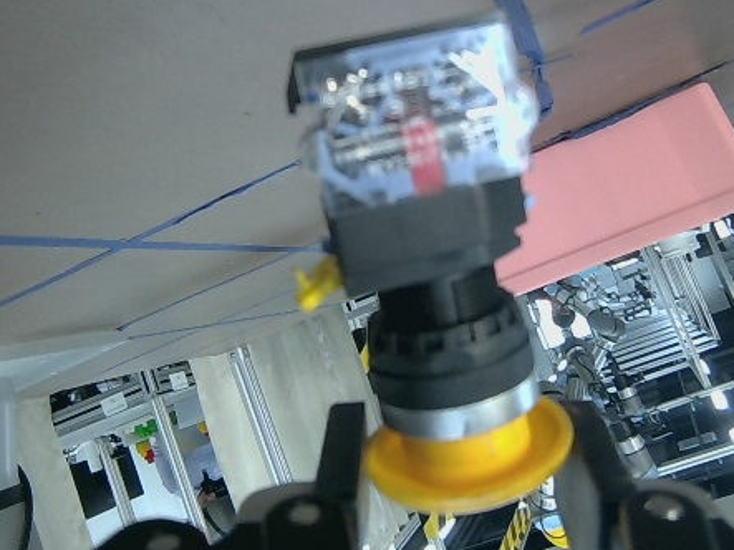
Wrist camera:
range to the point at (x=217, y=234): 0.500 metres
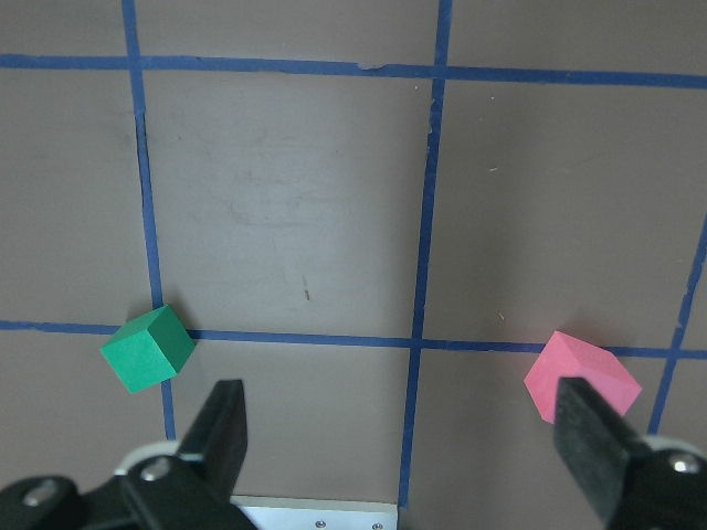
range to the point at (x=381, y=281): 0.465 metres
